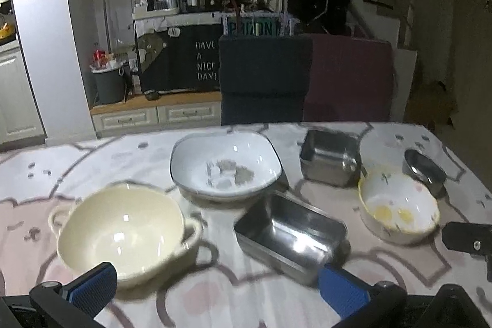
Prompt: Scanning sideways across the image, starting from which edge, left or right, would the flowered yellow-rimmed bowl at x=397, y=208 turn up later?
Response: Left.

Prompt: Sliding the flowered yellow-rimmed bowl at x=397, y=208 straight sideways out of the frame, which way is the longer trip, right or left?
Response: Left.

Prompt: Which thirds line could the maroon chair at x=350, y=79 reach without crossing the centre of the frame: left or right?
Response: Right.

